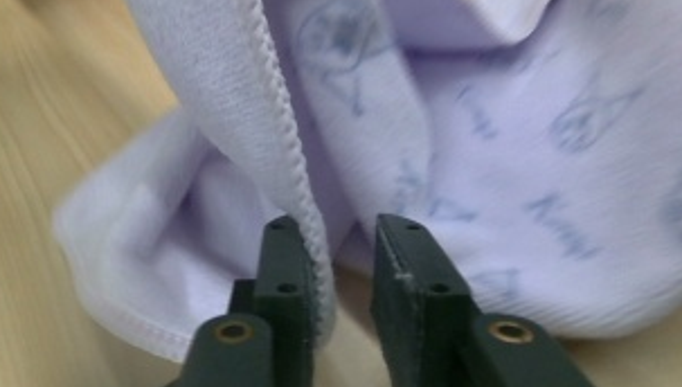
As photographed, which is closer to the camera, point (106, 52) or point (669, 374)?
point (669, 374)

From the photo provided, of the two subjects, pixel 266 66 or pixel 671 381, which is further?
pixel 671 381

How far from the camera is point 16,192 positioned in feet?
0.616

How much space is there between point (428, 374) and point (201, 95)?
0.228 feet

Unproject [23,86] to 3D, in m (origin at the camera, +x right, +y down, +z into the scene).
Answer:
(-0.160, -0.054, 0.237)

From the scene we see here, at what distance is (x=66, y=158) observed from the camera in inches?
7.76

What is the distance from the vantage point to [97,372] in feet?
0.436

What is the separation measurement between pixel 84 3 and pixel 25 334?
0.216 metres

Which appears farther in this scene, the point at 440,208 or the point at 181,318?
the point at 440,208

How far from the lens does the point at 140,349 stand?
0.424 ft

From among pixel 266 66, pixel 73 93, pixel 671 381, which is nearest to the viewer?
pixel 266 66

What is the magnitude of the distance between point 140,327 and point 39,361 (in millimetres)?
42

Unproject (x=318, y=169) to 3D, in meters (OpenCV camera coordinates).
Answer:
(-0.007, -0.007, 0.145)

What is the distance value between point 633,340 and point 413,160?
73mm

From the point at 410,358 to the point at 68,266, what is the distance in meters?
0.133

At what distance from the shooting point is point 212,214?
16.1cm

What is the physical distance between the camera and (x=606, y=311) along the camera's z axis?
0.111m

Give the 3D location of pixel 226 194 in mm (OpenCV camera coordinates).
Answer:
(-38, 0, 160)

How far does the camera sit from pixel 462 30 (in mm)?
195

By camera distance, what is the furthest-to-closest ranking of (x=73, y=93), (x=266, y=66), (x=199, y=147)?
1. (x=73, y=93)
2. (x=199, y=147)
3. (x=266, y=66)

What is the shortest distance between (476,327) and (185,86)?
0.075 meters

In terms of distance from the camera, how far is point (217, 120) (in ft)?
0.339

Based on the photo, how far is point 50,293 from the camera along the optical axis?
0.155 metres
